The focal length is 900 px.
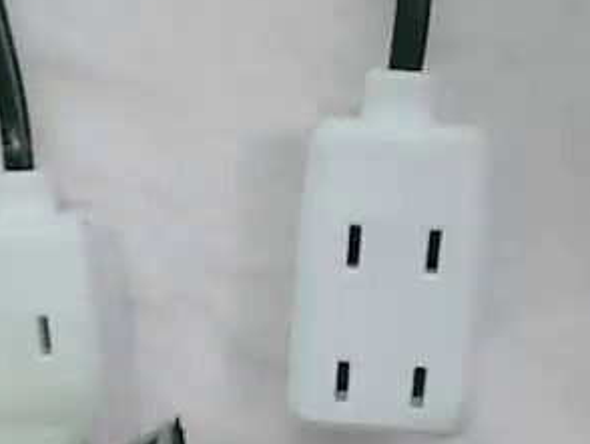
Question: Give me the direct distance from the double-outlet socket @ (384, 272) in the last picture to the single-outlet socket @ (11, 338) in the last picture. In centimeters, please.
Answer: Around 6.4 cm.

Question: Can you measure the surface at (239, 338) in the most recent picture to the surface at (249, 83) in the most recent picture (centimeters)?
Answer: The distance is about 4.6 cm.

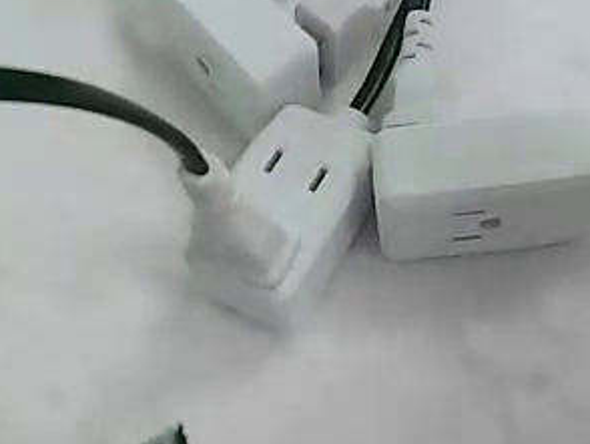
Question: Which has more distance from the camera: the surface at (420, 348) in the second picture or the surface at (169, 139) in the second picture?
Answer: Farther: the surface at (420, 348) in the second picture

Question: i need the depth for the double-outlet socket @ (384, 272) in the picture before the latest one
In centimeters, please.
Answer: Looks like 14.7 cm.

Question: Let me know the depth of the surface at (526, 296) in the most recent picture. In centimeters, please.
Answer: Somewhere near 20.8 cm.

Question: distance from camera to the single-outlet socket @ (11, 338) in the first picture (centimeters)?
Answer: It's 15.0 cm away.

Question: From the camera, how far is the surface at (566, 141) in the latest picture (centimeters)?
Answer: 19.4 cm or so.

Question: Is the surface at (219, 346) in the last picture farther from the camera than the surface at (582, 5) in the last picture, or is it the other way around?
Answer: I think the surface at (582, 5) in the last picture.

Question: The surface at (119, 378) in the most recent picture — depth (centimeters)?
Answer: Estimated at 21.2 cm.

